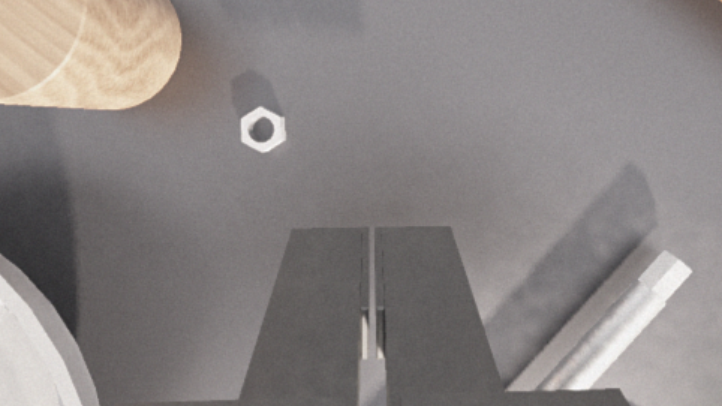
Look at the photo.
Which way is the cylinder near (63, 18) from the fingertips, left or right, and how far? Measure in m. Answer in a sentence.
In the left-right direction, the cylinder near (63, 18) is displaced from the claw by 0.05 m left.
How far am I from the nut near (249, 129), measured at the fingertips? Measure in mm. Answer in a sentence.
From the fingertips, the distance to the nut near (249, 129) comes to 47 mm.
